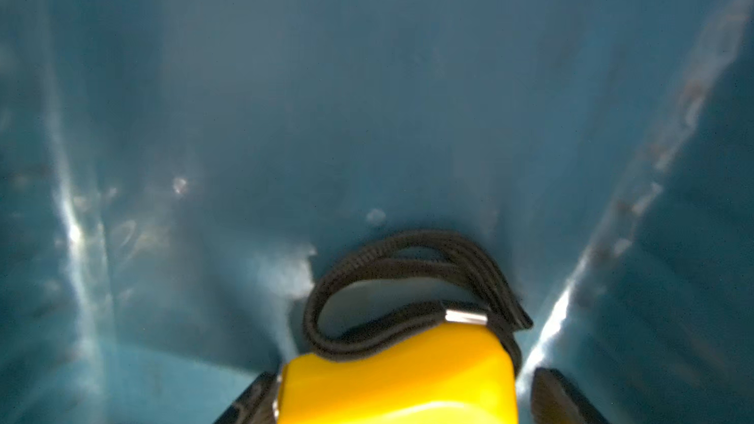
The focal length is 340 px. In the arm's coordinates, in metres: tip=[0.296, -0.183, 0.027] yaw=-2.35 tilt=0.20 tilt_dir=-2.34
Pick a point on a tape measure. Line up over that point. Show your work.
Tape measure: pixel (395, 407)
Spot straight below the gripper: (396, 383)
Offset right in the image ≈ -0.003 m
Offset up in the image ≈ 0.013 m, ignoring height (the point only appears below the landing spot because of the viewpoint)
Image right, in the arm's axes = (cos(yaw), sin(yaw)) = (cos(-2.35), sin(-2.35)) = (-0.703, -0.711)
Image up, in the arm's axes = (-sin(yaw), cos(yaw)) = (0.711, -0.703)
Move = offset right * image right + offset up * image up = -0.003 * (-0.703, -0.711) + 0.013 * (0.711, -0.703) = (0.011, -0.007) m
Target = tip + move = (0.296, -0.183) + (0.011, -0.007) = (0.307, -0.190) m
Length of the move = sqrt(0.011^2 + (-0.007)^2) = 0.013 m
Lined up before moving (within 0.02 m)? 0.013 < 0.02, so yes
